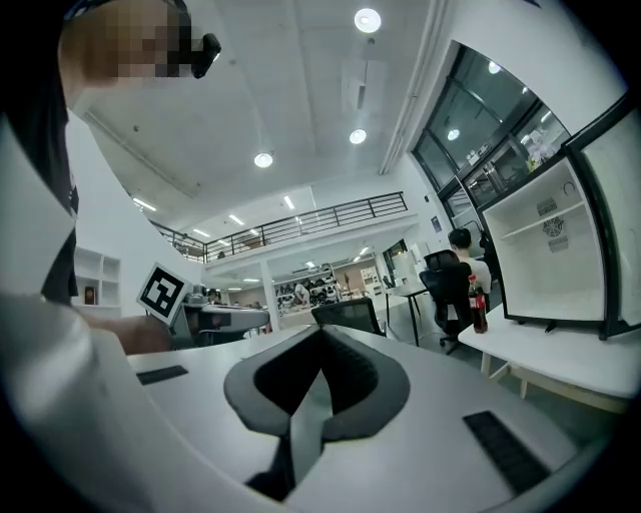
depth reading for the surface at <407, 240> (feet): 17.4
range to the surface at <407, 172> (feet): 13.9
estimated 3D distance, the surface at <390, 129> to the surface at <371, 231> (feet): 10.9
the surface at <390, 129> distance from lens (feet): 12.2
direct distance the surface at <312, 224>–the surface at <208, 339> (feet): 15.4
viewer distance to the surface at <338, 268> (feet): 17.3
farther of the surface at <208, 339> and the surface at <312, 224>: surface at <312, 224>
